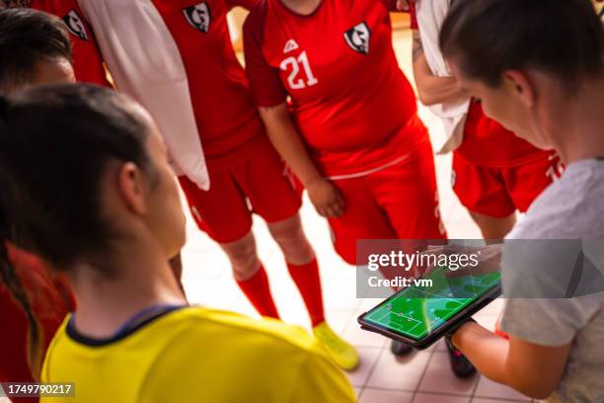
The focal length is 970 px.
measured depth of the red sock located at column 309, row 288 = 305 centimetres.
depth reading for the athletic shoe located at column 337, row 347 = 303 centimetres.
